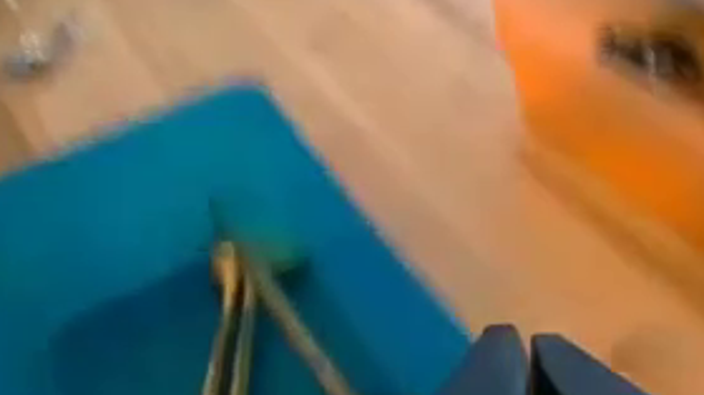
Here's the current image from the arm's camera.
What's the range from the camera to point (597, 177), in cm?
35.0 cm.

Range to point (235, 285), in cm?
32.6 cm.

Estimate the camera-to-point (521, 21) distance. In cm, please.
34.3 cm.

